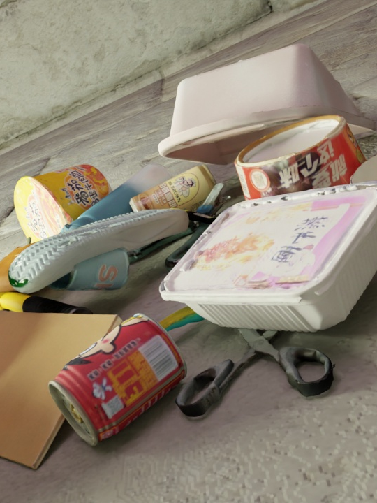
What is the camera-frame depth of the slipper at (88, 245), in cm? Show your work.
Edge pixels: (9, 282), (184, 210)
Actual size across the view ≈ 21.9 cm
Apparent size = √((184 - 9)² + (282 - 210)²) = 189 px
Focal length ≈ 640 px
Distance = focal length · actual size / apparent size = 640 · 21.9 / 189 = 74.2 cm
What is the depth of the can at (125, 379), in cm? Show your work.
Edge pixels: (65, 420), (172, 339)
Actual size across the view ≈ 10.6 cm
Apparent size = √((172 - 65)² + (420 - 339)²) = 134 px
Distance = focal length · actual size / apparent size = 640 · 10.6 / 134 = 50.6 cm
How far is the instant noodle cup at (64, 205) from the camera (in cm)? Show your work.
Edge pixels: (16, 214), (106, 179)
Actual size across the view ≈ 15.0 cm
Apparent size = √((106 - 16)² + (214 - 179)²) = 97 px
Distance = focal length · actual size / apparent size = 640 · 15.0 / 97 = 99.0 cm
